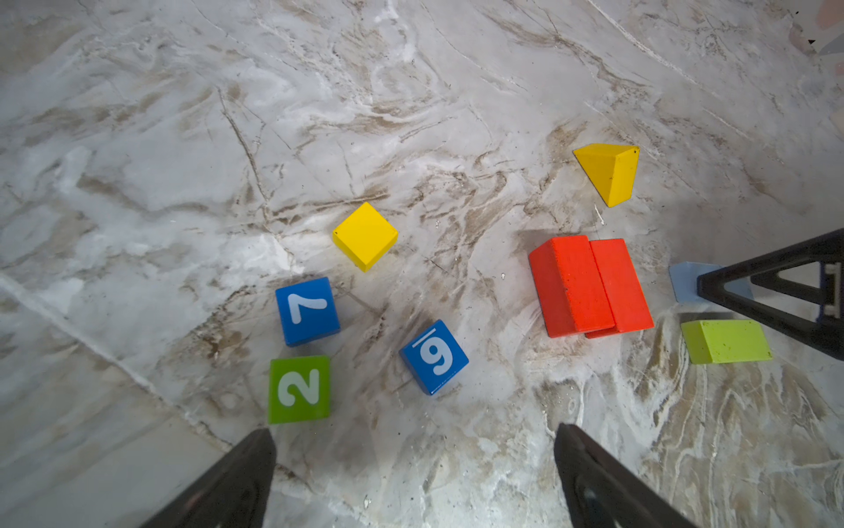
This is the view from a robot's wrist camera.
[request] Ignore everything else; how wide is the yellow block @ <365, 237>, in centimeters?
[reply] 3.3 centimeters
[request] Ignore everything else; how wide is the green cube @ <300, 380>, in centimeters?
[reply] 3.0 centimeters
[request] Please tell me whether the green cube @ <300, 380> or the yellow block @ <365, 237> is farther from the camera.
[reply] the yellow block
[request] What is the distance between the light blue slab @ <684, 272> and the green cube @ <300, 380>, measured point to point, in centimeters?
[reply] 30.4 centimeters
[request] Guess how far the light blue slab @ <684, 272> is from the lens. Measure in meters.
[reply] 0.248 meters
